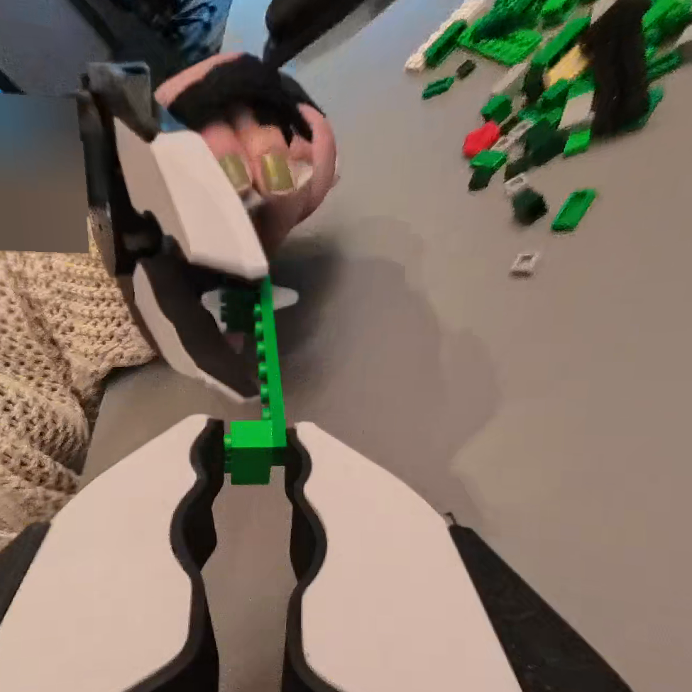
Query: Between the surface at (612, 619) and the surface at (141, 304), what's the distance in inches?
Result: approximately 7.8 in
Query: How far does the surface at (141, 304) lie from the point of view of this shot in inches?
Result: approximately 9.4 in
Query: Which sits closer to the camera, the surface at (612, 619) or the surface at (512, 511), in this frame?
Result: the surface at (612, 619)
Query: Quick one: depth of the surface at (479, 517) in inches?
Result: approximately 6.7 in
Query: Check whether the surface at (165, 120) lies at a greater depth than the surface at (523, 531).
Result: yes
